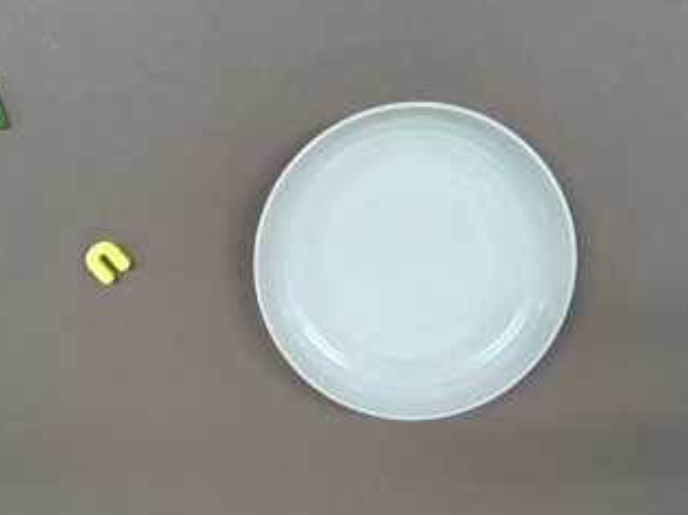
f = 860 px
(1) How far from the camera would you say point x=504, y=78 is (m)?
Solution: 0.535 m
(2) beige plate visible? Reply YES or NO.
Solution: YES
